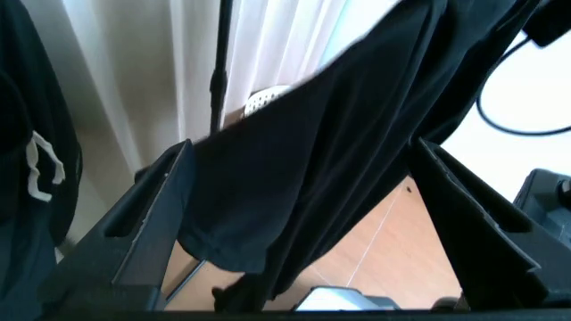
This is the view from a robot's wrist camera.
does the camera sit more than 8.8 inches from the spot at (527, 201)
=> yes
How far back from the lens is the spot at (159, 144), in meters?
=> 0.873 meters
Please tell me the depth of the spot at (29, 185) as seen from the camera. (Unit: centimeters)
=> 34.5 centimeters
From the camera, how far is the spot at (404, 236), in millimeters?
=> 1420 millimeters
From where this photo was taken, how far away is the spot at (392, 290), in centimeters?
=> 124.2 centimeters
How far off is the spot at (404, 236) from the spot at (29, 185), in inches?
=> 57.0 inches
